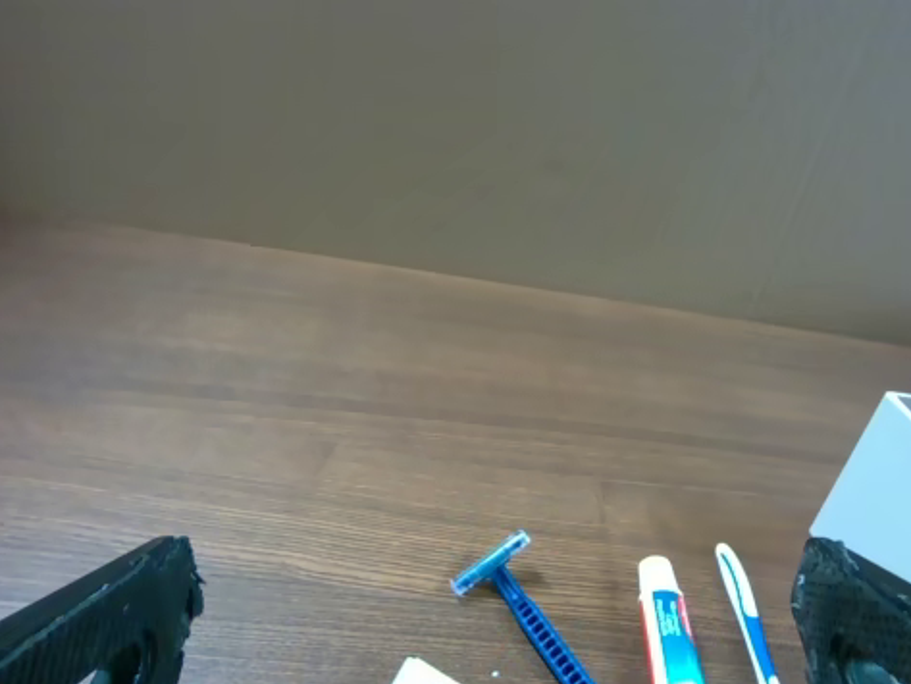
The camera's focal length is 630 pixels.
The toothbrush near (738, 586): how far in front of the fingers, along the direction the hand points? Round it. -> I'd say 16 cm.
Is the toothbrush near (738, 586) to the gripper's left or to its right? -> Should be right.
